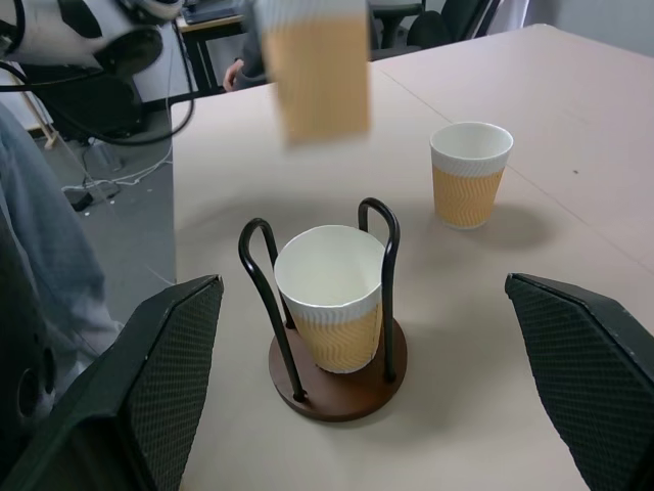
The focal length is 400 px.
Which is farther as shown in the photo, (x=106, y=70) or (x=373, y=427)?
(x=106, y=70)

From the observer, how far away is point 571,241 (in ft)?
1.236

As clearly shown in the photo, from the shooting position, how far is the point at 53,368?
1.051 feet

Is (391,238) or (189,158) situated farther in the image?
(189,158)

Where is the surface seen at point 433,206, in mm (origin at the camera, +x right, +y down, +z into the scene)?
(121, -43, 438)

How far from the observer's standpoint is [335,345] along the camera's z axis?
0.845ft

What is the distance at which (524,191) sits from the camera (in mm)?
443

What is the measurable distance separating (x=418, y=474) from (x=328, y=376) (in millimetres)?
85

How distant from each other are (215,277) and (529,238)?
14.35 inches

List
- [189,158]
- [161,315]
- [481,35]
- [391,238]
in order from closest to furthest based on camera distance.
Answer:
[161,315] < [391,238] < [189,158] < [481,35]

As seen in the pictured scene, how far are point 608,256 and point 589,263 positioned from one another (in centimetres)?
2.1

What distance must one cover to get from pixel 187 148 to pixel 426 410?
20.51 inches

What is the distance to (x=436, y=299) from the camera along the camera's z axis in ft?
1.120

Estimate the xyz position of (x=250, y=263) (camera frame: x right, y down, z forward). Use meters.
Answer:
(-0.040, 0.010, 0.226)

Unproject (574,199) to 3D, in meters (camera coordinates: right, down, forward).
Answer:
(0.267, -0.048, 0.422)

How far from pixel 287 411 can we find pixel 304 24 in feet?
0.805

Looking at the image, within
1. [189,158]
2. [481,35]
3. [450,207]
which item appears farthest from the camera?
[481,35]

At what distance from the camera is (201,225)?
464 millimetres

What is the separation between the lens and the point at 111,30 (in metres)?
0.342

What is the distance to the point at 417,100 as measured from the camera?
2.176 ft

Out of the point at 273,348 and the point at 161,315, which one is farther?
the point at 273,348

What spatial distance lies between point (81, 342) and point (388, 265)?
0.934 metres

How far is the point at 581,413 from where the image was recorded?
74 mm
